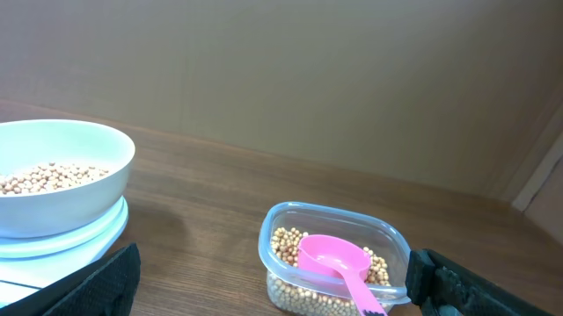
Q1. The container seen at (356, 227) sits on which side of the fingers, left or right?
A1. right

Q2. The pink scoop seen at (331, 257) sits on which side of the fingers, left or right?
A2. right

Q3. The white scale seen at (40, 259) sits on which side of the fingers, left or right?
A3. left

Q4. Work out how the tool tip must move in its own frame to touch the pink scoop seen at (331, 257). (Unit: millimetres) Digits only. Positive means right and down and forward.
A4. [58, 164, 173]

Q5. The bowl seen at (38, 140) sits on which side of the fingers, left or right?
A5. left

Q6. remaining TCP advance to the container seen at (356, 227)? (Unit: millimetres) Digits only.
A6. 207

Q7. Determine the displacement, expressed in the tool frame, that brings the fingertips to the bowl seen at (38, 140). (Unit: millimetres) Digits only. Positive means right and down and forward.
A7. [-293, 53, 246]

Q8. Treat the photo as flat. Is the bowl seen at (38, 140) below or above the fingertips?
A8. above

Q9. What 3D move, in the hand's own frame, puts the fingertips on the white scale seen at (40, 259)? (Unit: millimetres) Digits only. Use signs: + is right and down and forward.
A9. [-222, 124, 125]

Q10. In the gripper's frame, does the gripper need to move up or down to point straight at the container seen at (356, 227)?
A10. down

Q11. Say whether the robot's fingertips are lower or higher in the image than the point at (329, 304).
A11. higher

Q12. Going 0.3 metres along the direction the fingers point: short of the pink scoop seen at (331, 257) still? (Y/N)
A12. N

